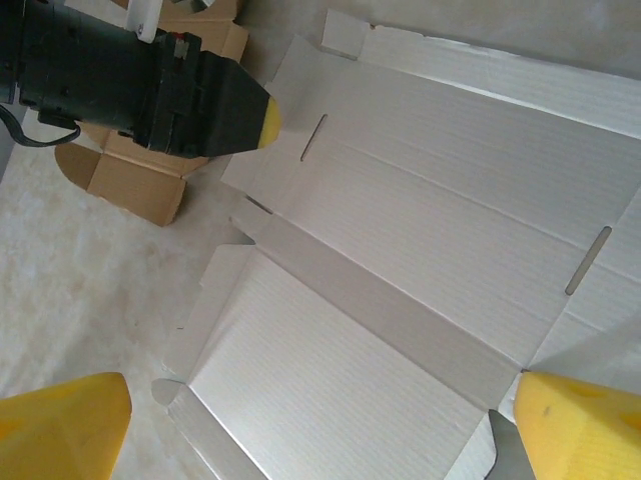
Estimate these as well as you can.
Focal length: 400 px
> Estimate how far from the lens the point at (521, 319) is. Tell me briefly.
Close to 20.9 cm.
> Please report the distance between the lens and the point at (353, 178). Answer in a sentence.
It's roughly 27.5 cm from the lens.
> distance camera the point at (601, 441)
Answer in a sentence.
The depth is 6.7 cm.
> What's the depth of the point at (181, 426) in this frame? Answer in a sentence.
It's roughly 31.0 cm from the lens.
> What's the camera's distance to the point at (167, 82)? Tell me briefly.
Maybe 20.8 cm.
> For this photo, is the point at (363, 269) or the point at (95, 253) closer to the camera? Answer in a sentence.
The point at (363, 269) is in front.
